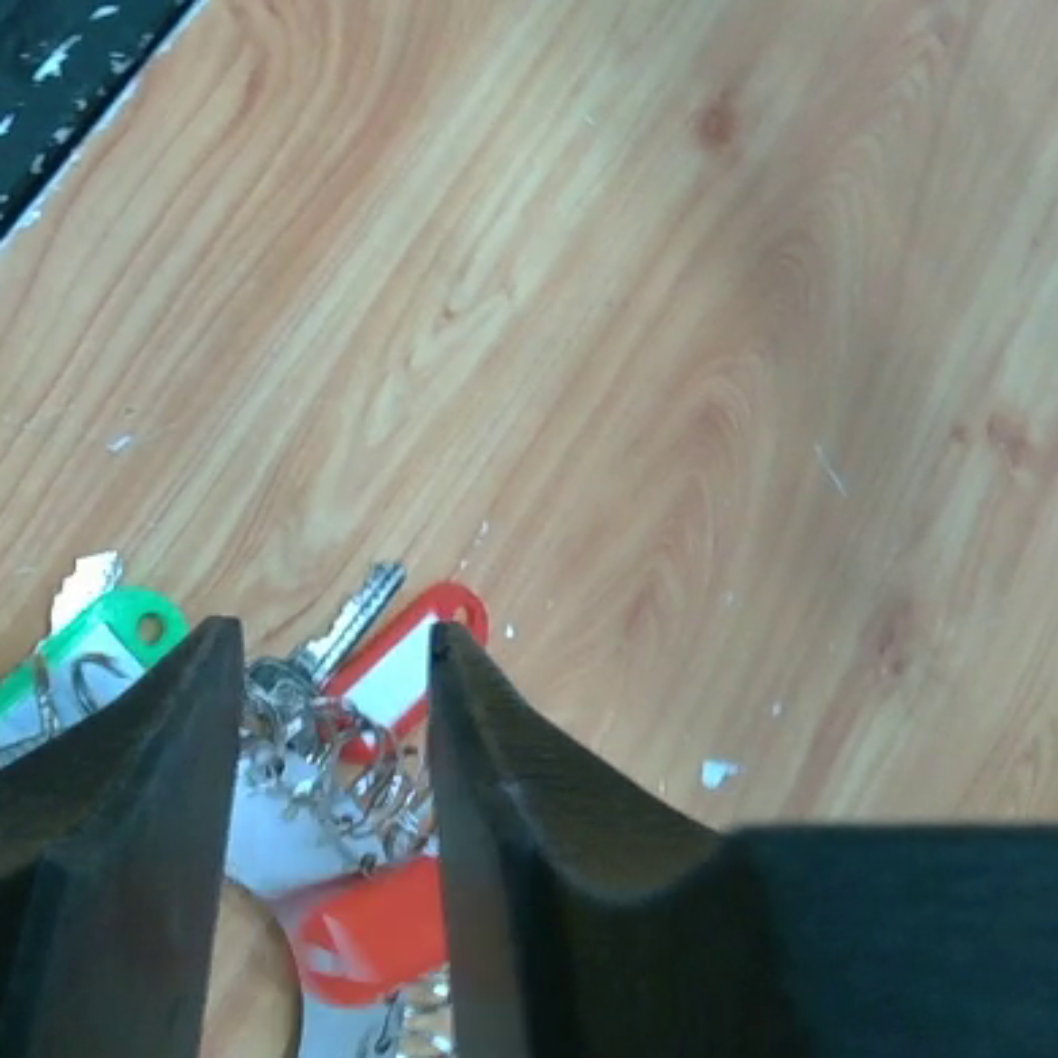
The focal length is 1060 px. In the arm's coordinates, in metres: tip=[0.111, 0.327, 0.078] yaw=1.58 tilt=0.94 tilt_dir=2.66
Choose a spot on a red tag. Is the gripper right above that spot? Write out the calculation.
Red tag: at (370, 937)
Spot straight below the gripper: (159, 588)
Gap right in the picture ≈ 0.034 m
Gap up in the picture ≈ -0.070 m
Picture right, in the arm's axes = (cos(yaw), sin(yaw)) = (cos(1.58), sin(1.58)) = (-0.009, 1.000)
Picture up, in the arm's axes = (-sin(yaw), cos(yaw)) = (-1.000, -0.009)
Move = gap right × picture right + gap up × picture up = 0.034 × (-0.009, 1.000) + (-0.070) × (-1.000, -0.009) = (0.070, 0.035) m
New position = tip + move = (0.111, 0.327) + (0.070, 0.035) = (0.181, 0.362) m
Length of the move = √(0.070² + 0.035²) = 0.078 m
Lined up (within 0.02 m)? 0.078 ≥ 0.02, so no
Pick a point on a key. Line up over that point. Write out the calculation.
Key: at (291, 679)
Spot straight below the gripper: (159, 588)
Gap right in the picture ≈ 0.028 m
Gap up in the picture ≈ -0.021 m
Picture right, in the arm's axes = (cos(yaw), sin(yaw)) = (cos(1.58), sin(1.58)) = (-0.009, 1.000)
Picture up, in the arm's axes = (-sin(yaw), cos(yaw)) = (-1.000, -0.009)
Move = gap right × picture right + gap up × picture up = 0.028 × (-0.009, 1.000) + (-0.021) × (-1.000, -0.009) = (0.021, 0.028) m
New position = tip + move = (0.111, 0.327) + (0.021, 0.028) = (0.132, 0.355) m
Length of the move = √(0.021² + 0.028²) = 0.035 m
Lined up already (within 0.02 m)? 0.035 ≥ 0.02, so no
